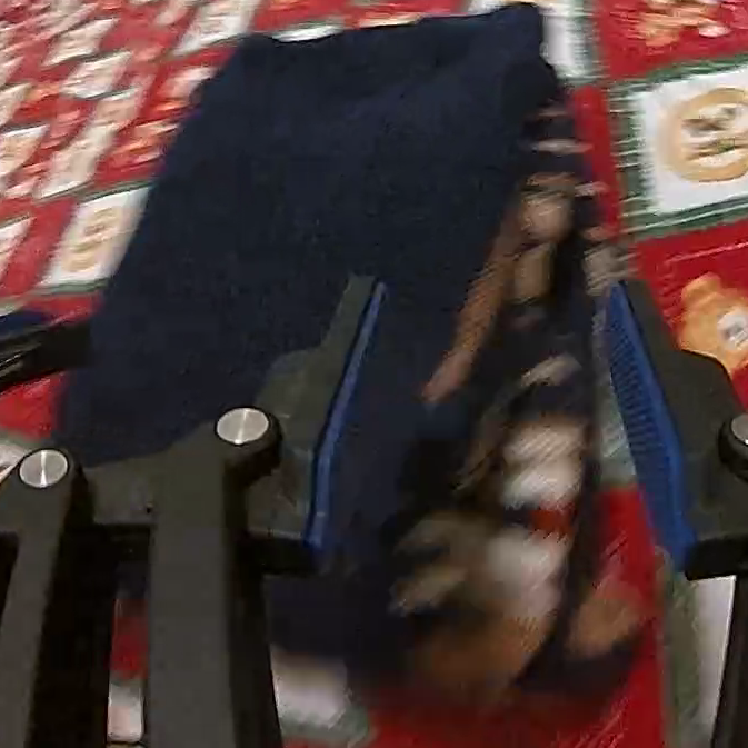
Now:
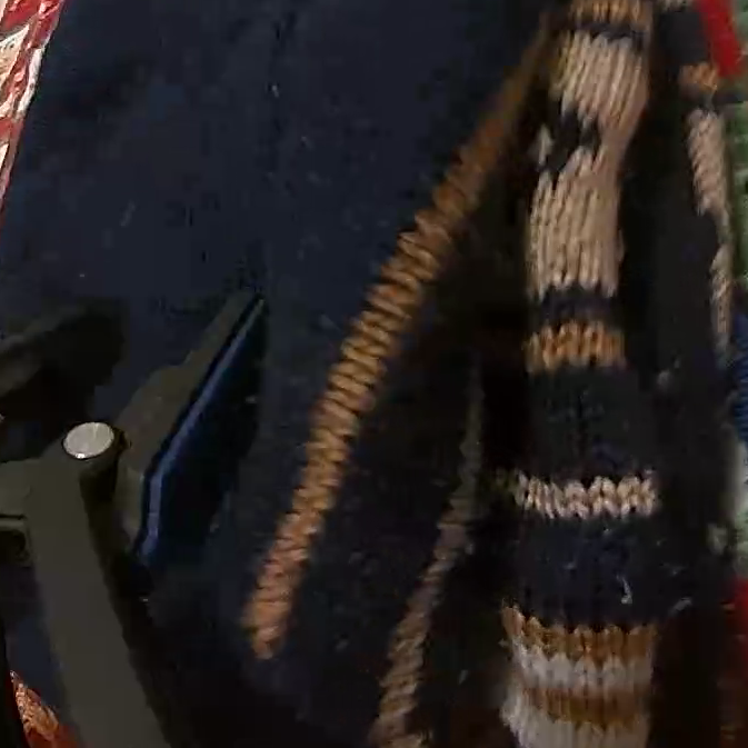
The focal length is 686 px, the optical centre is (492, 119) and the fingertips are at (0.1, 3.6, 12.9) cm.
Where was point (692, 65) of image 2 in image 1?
[593, 227]
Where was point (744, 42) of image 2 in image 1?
[623, 226]
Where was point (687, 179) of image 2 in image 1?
[583, 278]
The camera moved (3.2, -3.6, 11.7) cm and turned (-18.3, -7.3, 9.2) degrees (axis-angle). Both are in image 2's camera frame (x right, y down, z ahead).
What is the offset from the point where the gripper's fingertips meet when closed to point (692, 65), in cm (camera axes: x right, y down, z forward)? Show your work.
Same point in image 1: (593, 227)
Lens distortion: too large to triangulate
Depth by eye ≈ 12.2 cm
Right of the camera = (x - centre x) * depth / focal length = (692 - 492) * 12.2 / 686 = 3.6 cm
Down from the camera = (y - centre y) * depth / focal length = (65 - 119) * 12.2 / 686 = -1.0 cm
From the fingertips = (right, down, depth) - fingertips = (3.6, -1.0, 12.2) - (0.1, 3.6, 12.9) = (3.5, -4.6, -0.7) cm
Would closing now pinch that exact spot? no
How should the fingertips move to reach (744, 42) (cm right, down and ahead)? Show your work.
Same point in image 1: (623, 226)
Lens distortion: too large to triangulate
Depth by eye ≈ 13.6 cm
Right of the camera ≈ 5.3 cm
Down from the camera ≈ -1.6 cm
From the fingertips = (right, down, depth) - fingertips = (5.3, -1.6, 13.6) - (0.1, 3.6, 12.9) = (5.2, -5.2, 0.7) cm
Would closing now pinch that exact spot? no
